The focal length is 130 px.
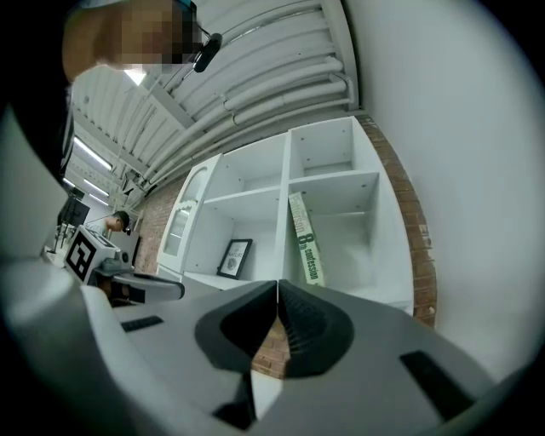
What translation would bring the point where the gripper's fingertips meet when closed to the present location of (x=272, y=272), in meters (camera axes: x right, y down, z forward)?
(-0.004, 0.197, 0.430)

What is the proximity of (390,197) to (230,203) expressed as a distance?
53.9 centimetres

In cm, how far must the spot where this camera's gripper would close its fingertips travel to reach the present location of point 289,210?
25.3

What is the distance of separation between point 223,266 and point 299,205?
1.639 feet

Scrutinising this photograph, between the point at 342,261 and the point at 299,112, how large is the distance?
1.146m

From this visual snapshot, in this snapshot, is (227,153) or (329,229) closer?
(329,229)

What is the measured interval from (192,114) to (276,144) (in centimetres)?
155.7

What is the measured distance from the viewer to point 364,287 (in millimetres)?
361

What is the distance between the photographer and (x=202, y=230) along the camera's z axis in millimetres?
534

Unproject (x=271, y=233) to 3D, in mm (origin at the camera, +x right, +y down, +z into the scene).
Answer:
(-16, 86, 617)

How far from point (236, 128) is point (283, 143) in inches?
34.14

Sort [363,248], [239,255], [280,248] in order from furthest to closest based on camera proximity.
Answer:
[239,255]
[363,248]
[280,248]

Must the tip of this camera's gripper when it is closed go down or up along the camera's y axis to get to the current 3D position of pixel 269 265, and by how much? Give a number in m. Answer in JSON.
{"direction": "down", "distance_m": 0.168}

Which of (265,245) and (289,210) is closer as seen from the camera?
(289,210)

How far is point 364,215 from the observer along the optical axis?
455 millimetres

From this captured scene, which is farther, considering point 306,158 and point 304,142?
point 306,158

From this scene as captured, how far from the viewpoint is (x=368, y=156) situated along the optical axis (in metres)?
0.335

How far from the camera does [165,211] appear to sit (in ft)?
4.786

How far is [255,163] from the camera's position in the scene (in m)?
0.706

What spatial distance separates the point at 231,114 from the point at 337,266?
1.524 metres

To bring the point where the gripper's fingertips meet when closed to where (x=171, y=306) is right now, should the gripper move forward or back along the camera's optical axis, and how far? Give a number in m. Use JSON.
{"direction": "back", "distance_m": 0.059}

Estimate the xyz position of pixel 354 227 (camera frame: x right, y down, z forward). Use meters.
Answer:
(0.318, 0.047, 0.463)

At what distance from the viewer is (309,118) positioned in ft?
3.344

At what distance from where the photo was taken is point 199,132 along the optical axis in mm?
1278

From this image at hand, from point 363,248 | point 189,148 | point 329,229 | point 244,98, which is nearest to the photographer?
point 363,248

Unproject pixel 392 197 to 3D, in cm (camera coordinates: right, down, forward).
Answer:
(27.3, -4.4, 23.6)

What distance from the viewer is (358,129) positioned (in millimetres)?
368
